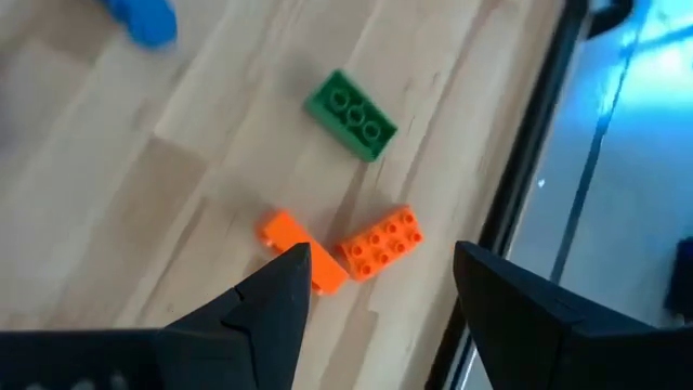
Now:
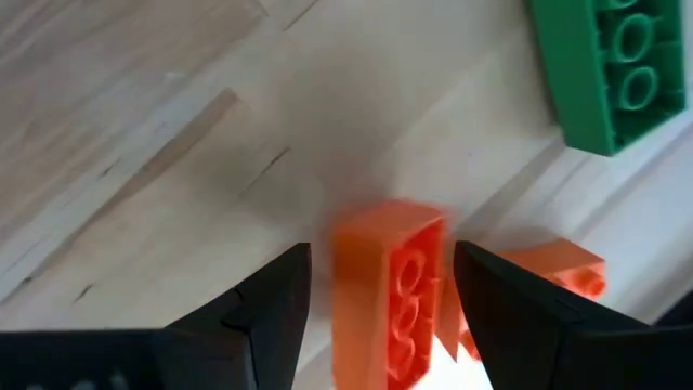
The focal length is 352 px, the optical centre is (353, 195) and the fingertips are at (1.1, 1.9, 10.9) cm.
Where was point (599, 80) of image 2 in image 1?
[349, 135]
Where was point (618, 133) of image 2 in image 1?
[373, 150]
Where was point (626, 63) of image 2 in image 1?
[360, 123]
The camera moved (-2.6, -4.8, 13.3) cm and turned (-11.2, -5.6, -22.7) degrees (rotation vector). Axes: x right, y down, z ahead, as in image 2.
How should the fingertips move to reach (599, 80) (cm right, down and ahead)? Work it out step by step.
Same point in image 1: (349, 135)
Lens distortion: small
Without the rotation = (349, 135) rotated by (11.2, 5.6, 22.7) degrees = (422, 72)
Disparity in x = 422 - 599 = -177 px
Pixels from centre = 422 - 353 = 69 px
Depth = (focal length * move right - pixels from centre * move ahead) / disparity = (352 * (-2.6) - 69 * 13.3) / (-177) = (-915.2 - 917.7) / (-177) = -1832.9 / (-177) = 10.4 cm
Right of the camera = (x - centre x) * depth / focal length = (599 - 353) * 10.4 / 352 = 7.3 cm
Down from the camera = (y - centre y) * depth / focal length = (80 - 195) * 10.4 / 352 = -3.4 cm
Offset = (right, down, depth) - fingertips = (7.3, -3.4, 10.4) - (1.1, 1.9, 10.9) = (6.2, -5.3, -0.5) cm
Would the fingertips close on that exact spot? no
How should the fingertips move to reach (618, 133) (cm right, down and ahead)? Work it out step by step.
Same point in image 1: (373, 150)
Lens distortion: small
Without the rotation = (373, 150) rotated by (11.2, 5.6, 22.7) degrees = (439, 97)
Disparity in x = 439 - 618 = -179 px
Pixels from centre = 439 - 353 = 86 px
Depth = (focal length * move right - pixels from centre * move ahead) / disparity = (352 * (-2.6) - 86 * 13.3) / (-179) = (-915.2 - 1143.8) / (-179) = -2059 / (-179) = 11.5 cm
Right of the camera = (x - centre x) * depth / focal length = (618 - 353) * 11.5 / 352 = 8.7 cm
Down from the camera = (y - centre y) * depth / focal length = (133 - 195) * 11.5 / 352 = -2.0 cm
Offset = (right, down, depth) - fingertips = (8.7, -2.0, 11.5) - (1.1, 1.9, 10.9) = (7.6, -3.9, 0.6) cm
Would the fingertips close on that exact spot? no
